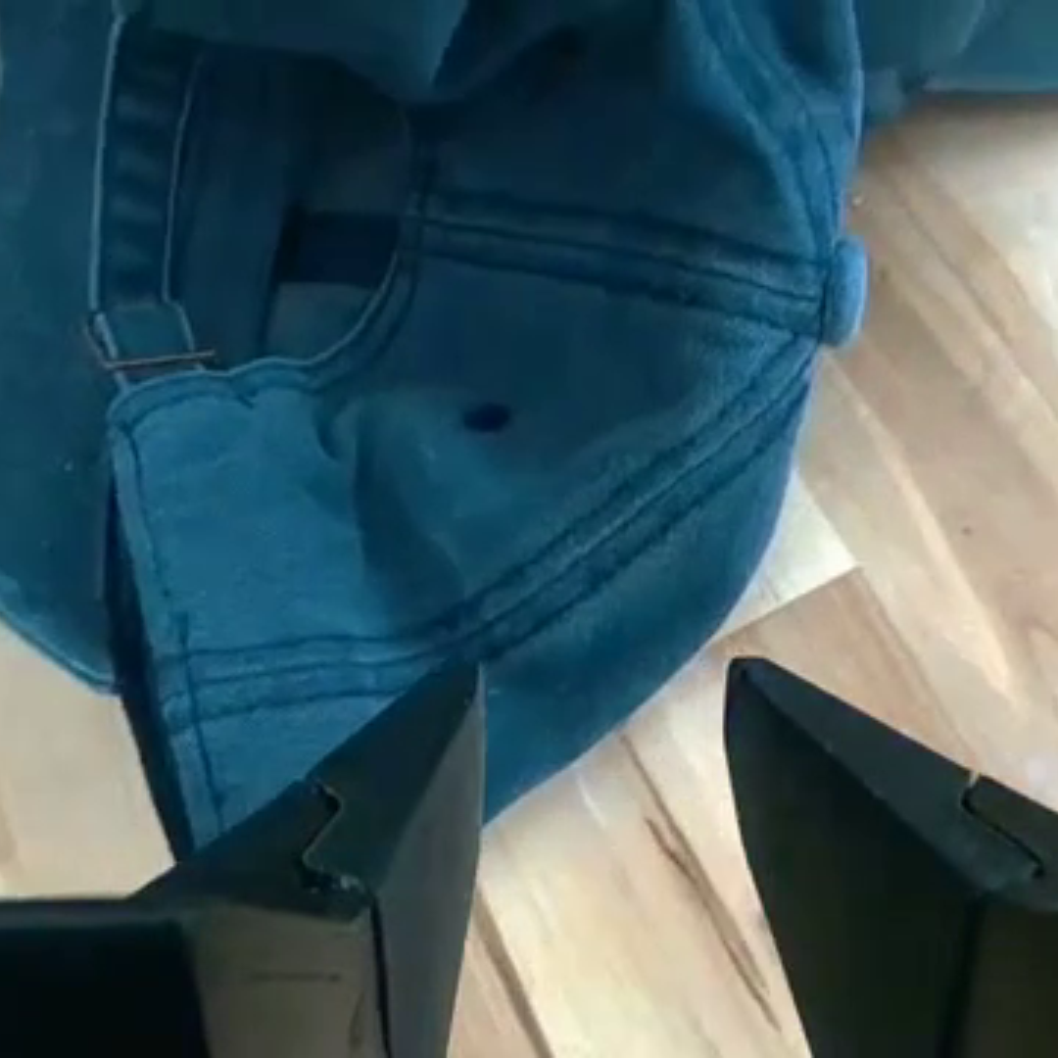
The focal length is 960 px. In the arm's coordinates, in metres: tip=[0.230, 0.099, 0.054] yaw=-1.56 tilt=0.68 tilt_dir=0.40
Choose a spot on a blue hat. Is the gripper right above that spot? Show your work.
Blue hat: pixel (398, 280)
Spot straight below the gripper: (693, 727)
Offset right in the image ~ -0.044 m
Offset up in the image ~ 0.076 m
Image right, in the arm's axes = (cos(yaw), sin(yaw)) = (cos(-1.56), sin(-1.56)) = (0.011, -1.000)
Image up, in the arm's axes = (-sin(yaw), cos(yaw)) = (1.000, 0.011)
Move = offset right * image right + offset up * image up = -0.044 * (0.011, -1.000) + 0.076 * (1.000, 0.011) = (0.076, 0.045) m
New position = tip + move = (0.230, 0.099) + (0.076, 0.045) = (0.306, 0.144) m
Distance to move = sqrt(0.076**2 + 0.045**2) = 0.088 m
Lined up (within 0.02 m)? 0.088 >= 0.02, so no
